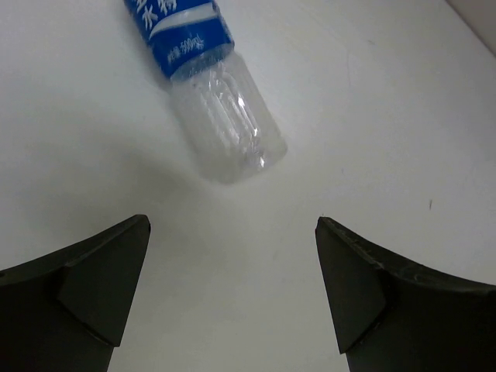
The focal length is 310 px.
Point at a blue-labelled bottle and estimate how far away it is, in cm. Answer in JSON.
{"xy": [231, 128], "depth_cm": 28.4}
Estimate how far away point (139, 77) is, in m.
0.259
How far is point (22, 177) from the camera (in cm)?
25.6
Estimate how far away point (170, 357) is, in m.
0.321
